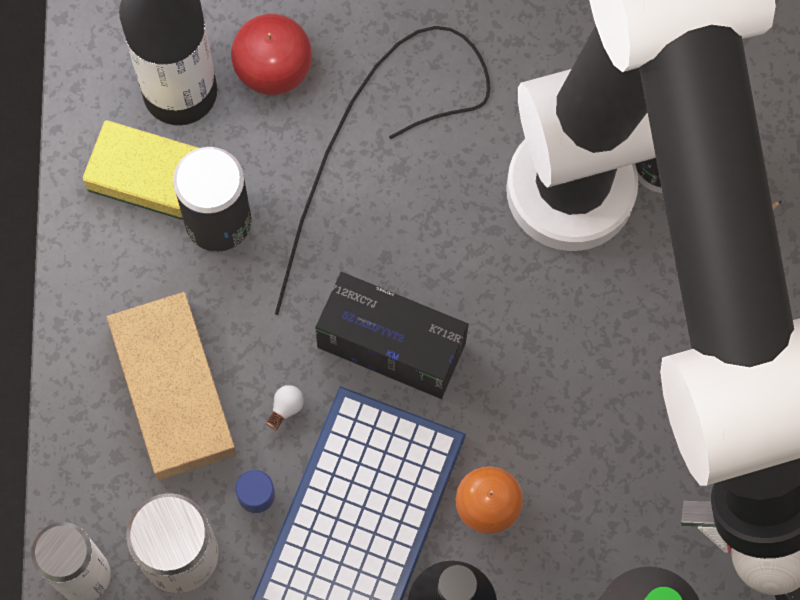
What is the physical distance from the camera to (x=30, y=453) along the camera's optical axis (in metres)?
1.869

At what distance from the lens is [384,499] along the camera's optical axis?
1842 mm

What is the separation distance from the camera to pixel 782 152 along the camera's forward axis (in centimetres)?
196.8

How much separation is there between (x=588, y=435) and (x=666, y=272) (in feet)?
0.605

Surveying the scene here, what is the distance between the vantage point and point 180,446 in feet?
6.030

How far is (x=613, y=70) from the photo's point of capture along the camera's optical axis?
1.497 m

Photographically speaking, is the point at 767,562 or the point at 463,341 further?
the point at 463,341

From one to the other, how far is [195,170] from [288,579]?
39.1 centimetres

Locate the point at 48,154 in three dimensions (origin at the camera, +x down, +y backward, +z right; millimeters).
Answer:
(-146, -1959, -353)

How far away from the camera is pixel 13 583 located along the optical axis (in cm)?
245.0

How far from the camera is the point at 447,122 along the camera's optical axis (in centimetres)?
197.4

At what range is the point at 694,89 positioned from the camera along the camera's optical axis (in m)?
1.345

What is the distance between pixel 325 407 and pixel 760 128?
525 mm

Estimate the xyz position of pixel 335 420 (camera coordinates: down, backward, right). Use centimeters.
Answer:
(11.5, -186.7, -6.2)

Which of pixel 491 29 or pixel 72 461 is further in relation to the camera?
pixel 491 29

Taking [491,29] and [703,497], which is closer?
[703,497]

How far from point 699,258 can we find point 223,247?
670mm
